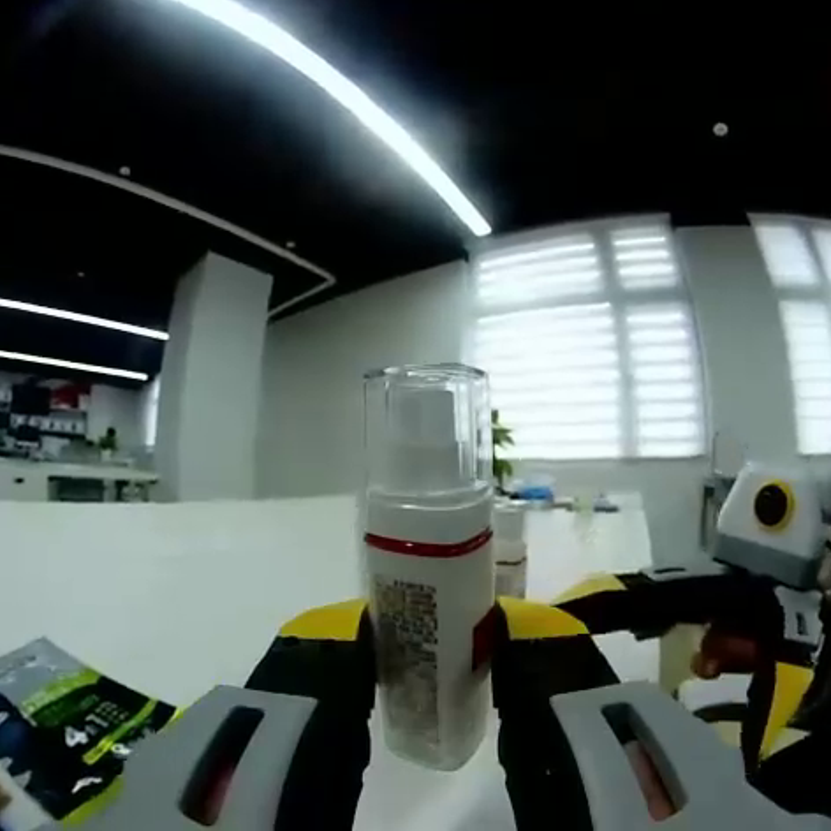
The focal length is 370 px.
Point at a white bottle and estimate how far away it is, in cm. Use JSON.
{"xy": [426, 539], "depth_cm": 7.7}
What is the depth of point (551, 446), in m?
2.357
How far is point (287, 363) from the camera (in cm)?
371.2
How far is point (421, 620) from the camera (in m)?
0.078
